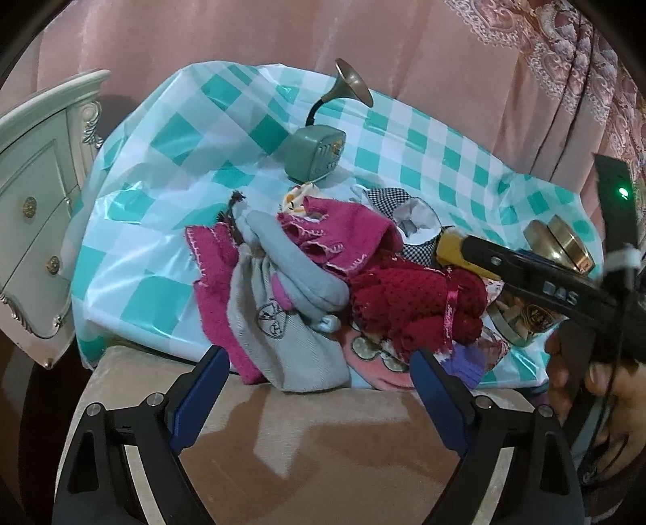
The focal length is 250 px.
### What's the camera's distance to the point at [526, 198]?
The depth is 46.8 centimeters.

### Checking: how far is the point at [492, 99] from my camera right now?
41.2 centimeters from the camera.

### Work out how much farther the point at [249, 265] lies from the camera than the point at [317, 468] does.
About 9.4 centimeters.

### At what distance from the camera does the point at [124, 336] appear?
Depth: 16.4 centimeters.

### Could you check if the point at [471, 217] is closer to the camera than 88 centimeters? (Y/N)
Y

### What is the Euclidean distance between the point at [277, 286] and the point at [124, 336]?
It's about 14.8 centimeters.

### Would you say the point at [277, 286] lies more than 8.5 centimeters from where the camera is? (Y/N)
Y

